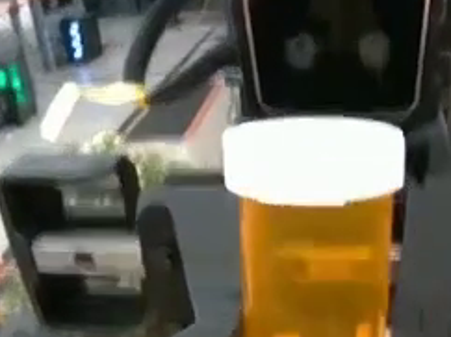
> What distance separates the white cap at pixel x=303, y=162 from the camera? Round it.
Roughly 8 cm.
